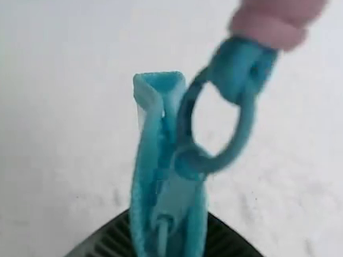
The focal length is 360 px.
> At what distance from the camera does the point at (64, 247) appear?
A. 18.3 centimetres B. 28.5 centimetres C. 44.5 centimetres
B
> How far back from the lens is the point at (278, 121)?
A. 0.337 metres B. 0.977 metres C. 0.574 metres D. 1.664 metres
A
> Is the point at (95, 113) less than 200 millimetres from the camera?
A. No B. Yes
A
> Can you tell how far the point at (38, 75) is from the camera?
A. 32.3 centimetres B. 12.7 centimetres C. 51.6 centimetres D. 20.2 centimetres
A
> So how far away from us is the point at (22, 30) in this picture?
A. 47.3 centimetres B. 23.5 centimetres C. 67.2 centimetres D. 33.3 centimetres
D
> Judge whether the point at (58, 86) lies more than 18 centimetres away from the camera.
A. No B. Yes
B
